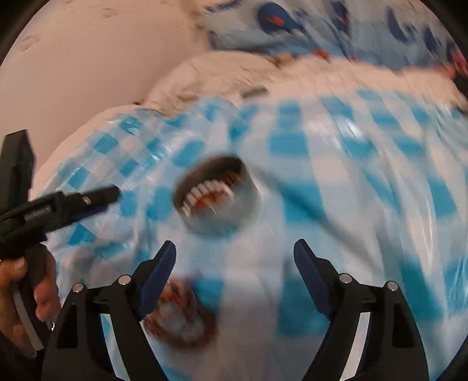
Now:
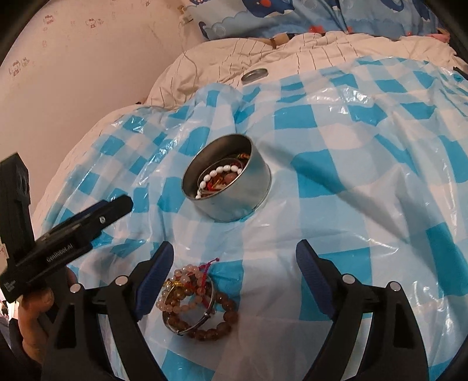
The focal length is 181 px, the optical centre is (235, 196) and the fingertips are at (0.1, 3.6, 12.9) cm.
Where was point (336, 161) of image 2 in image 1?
[323, 192]
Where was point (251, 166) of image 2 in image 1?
[241, 187]
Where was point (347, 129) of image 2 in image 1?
[338, 162]
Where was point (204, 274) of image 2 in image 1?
[186, 286]
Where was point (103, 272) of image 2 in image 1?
[84, 270]
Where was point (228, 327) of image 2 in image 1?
[207, 338]
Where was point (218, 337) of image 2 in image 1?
[196, 347]
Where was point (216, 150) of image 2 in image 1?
[209, 167]
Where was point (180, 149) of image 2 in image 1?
[173, 159]
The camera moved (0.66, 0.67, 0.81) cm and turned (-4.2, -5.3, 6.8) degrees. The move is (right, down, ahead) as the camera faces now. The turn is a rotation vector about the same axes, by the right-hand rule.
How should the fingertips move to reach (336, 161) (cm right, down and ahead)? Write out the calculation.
Match in image 1: (323, 192)
Lens distortion: too large to triangulate
Estimated depth ~ 14.2 cm
Right of the camera ~ 9.1 cm
Down from the camera ~ -3.1 cm
From the fingertips = (right, down, depth) - fingertips = (9.1, -3.1, 14.2) - (0.1, 3.6, 12.9) = (9.0, -6.7, 1.3) cm
Between the fingers? no
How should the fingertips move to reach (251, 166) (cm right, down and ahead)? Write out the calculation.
Match in image 1: (241, 187)
Lens distortion: small
With the camera's turn undone = (241, 187) rotated by (4.2, 5.3, -6.8) degrees = (256, 172)
Parallax in y = 172 - 166 = 6 px, too small to triangulate
Estimated depth ~ 17.1 cm
Right of the camera = (x - centre x) * depth / focal length = (251 - 235) * 17.1 / 181 = 1.5 cm
Down from the camera = (y - centre y) * depth / focal length = (166 - 196) * 17.1 / 181 = -2.8 cm
From the fingertips = (right, down, depth) - fingertips = (1.5, -2.8, 17.1) - (0.1, 3.6, 12.9) = (1.4, -6.4, 4.2) cm
Between the fingers? no
